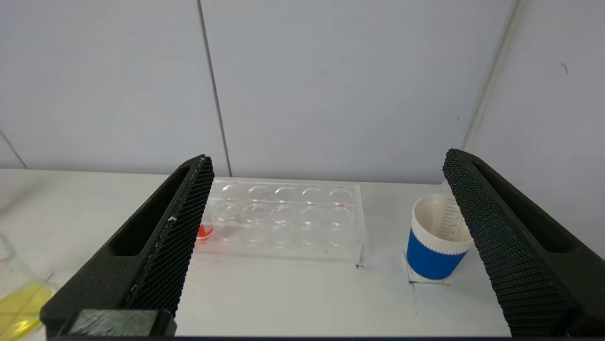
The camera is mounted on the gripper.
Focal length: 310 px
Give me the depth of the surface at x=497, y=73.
The estimated depth of the surface at x=497, y=73 from the camera is 43.1 centimeters.

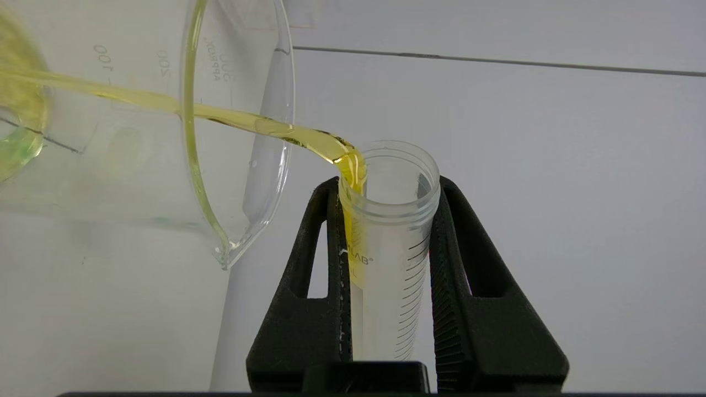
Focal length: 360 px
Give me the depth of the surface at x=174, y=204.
The estimated depth of the surface at x=174, y=204 from the camera is 24.8 centimeters.

